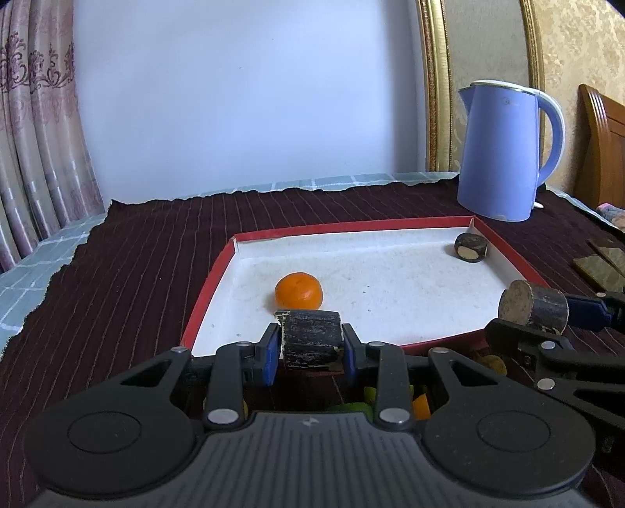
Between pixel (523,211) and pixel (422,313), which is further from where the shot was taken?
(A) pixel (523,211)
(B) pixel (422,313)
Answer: A
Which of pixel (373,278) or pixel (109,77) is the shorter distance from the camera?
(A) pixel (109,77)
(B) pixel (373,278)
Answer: B
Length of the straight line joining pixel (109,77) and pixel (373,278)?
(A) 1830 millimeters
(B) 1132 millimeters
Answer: B
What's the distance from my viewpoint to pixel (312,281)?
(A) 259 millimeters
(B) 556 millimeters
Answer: A
